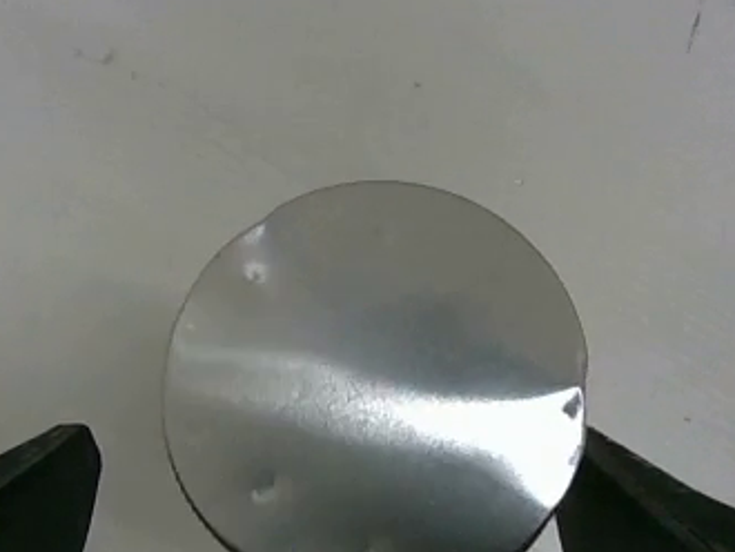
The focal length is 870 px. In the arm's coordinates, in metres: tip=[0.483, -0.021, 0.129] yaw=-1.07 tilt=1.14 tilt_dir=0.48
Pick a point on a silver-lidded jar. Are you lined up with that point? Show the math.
Silver-lidded jar: at (375, 388)
Spot straight below the gripper: (319, 447)
Error right in the picture ≈ 0.006 m
Error up in the picture ≈ 0.003 m
Picture right, in the arm's axes = (cos(yaw), sin(yaw)) = (cos(-1.07), sin(-1.07)) = (0.480, -0.877)
Picture up, in the arm's axes = (-sin(yaw), cos(yaw)) = (0.877, 0.480)
Move = error right × picture right + error up × picture up = 0.006 × (0.480, -0.877) + 0.003 × (0.877, 0.480) = (0.006, -0.004) m
Target = tip + move = (0.483, -0.021) + (0.006, -0.004) = (0.489, -0.025) m
Distance to move = √(0.006² + (-0.004)²) = 0.007 m
Lined up (within 0.02 m)? 0.007 < 0.02, so yes
